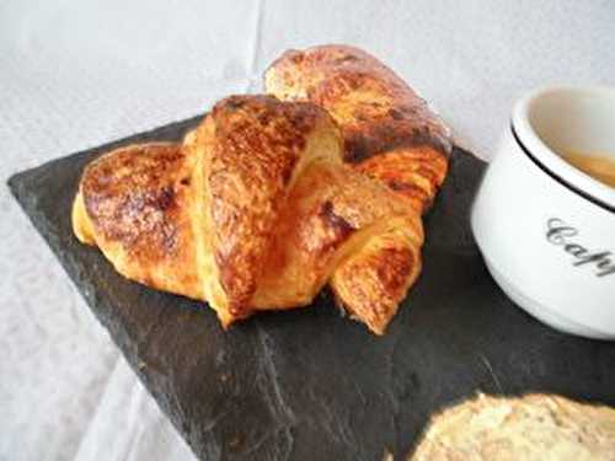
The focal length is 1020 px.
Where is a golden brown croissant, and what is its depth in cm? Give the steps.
Location: (252, 216)
Edge pixels: (80, 187), (422, 241)
Size in the image = sqrt((422 - 80)^2 + (241 - 187)^2) = 346 px
True size ≈ 12.0 cm
Depth = focal length * true size / size in the image = 1020 * 12.0 / 346 = 35.4 cm
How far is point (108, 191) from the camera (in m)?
0.36
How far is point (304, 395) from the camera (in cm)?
35.3
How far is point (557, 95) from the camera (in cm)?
38.2
